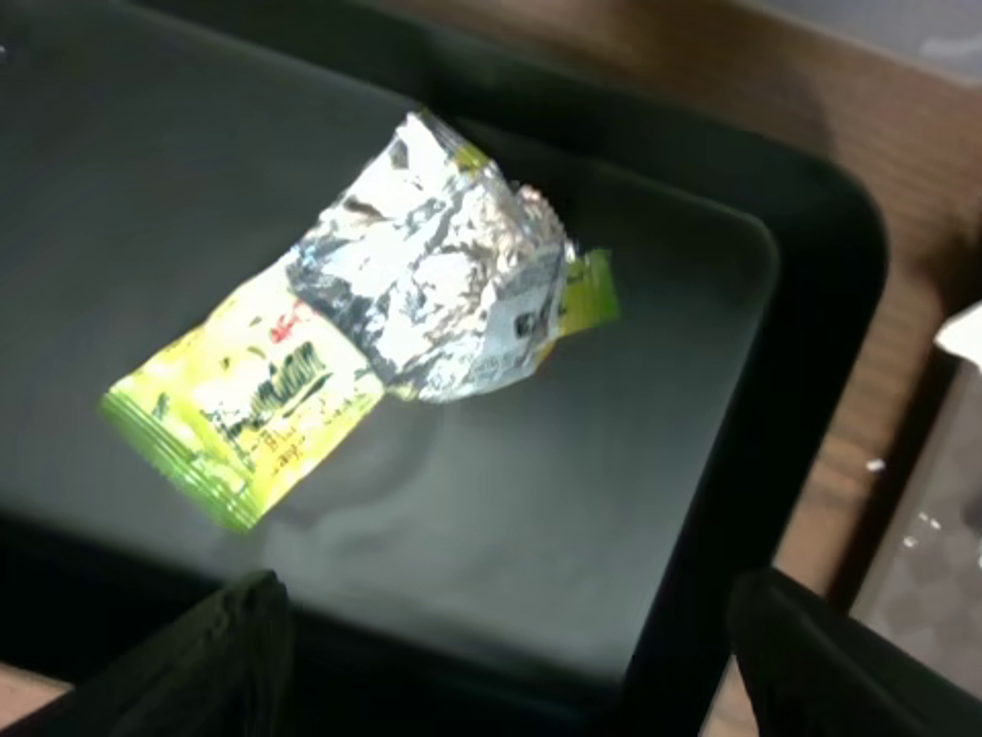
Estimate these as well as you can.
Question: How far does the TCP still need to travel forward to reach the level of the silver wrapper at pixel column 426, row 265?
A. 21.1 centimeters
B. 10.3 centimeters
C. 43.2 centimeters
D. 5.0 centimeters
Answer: B.

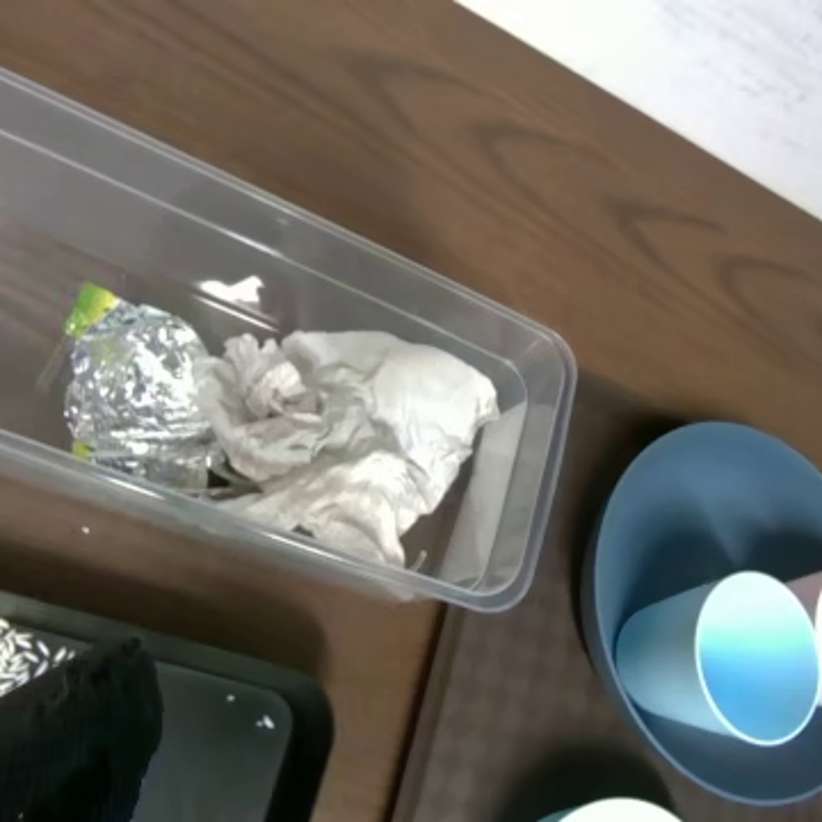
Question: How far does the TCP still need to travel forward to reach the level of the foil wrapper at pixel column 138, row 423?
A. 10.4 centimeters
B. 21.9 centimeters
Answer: B.

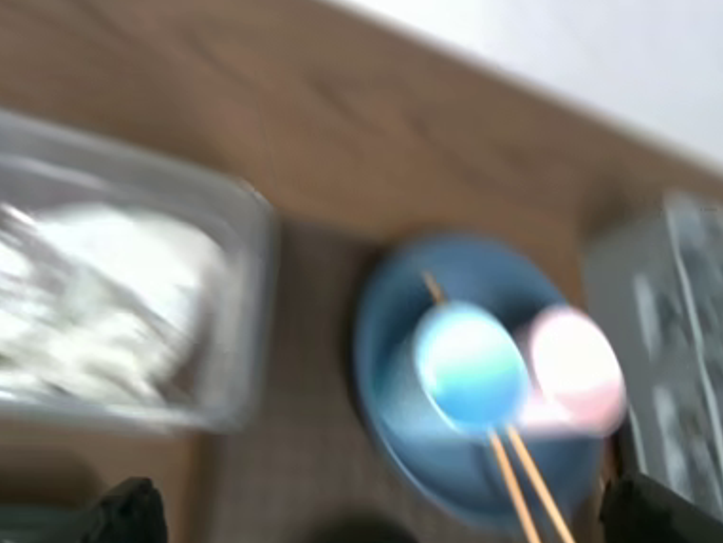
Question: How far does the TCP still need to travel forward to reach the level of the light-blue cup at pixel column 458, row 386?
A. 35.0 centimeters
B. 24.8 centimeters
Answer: B.

